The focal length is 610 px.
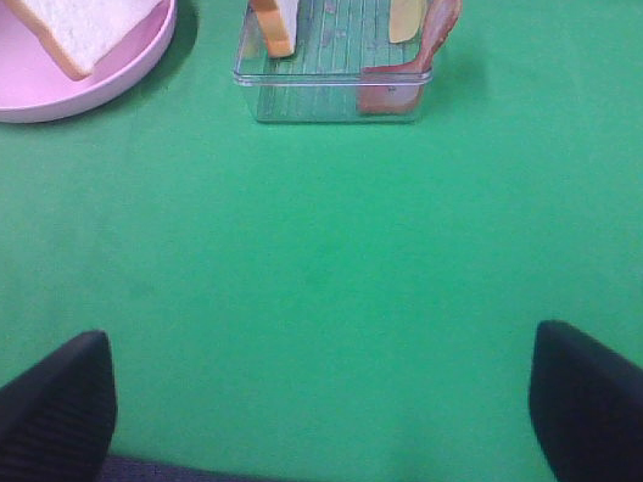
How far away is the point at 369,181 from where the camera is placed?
15.75 inches

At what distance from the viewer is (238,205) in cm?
39.9

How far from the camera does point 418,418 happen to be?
12.61 inches

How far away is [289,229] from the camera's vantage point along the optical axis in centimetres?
38.6

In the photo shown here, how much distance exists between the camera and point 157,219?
39.8 cm

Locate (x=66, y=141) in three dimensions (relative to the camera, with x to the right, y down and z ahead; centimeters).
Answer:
(-18.5, -7.2, 44.0)

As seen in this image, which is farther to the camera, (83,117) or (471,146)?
(83,117)

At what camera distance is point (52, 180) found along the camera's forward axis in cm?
42.2

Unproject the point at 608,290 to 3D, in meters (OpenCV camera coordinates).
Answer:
(0.161, 0.027, 0.348)

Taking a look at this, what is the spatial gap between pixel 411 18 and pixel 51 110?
10.73 inches

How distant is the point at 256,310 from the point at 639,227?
0.764 ft

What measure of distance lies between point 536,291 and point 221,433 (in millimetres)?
191

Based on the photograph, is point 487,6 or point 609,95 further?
point 487,6

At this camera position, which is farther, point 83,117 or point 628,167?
point 83,117

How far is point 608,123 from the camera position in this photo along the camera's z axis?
0.409m

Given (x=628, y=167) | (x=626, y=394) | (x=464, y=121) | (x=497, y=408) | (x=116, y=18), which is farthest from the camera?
(x=116, y=18)

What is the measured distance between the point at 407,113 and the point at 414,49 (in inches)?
2.83

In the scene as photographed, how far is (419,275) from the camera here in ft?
1.187

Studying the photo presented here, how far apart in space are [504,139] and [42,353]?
1.045 ft

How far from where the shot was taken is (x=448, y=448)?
31.2 centimetres

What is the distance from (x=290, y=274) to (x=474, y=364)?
4.59 inches

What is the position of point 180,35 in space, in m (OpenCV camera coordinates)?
(-0.115, -0.168, 0.492)

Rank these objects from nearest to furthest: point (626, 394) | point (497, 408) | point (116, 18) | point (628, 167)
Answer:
point (626, 394) → point (497, 408) → point (628, 167) → point (116, 18)
